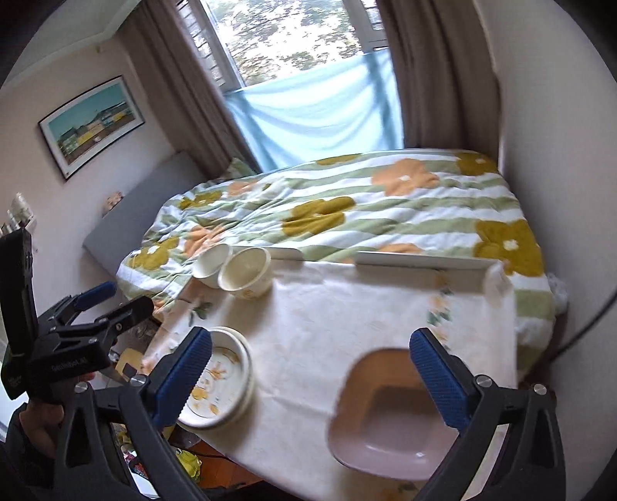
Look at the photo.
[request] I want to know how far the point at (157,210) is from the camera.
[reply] 126.0 centimetres
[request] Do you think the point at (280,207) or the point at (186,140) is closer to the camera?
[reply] the point at (280,207)
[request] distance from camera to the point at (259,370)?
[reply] 33.5 centimetres
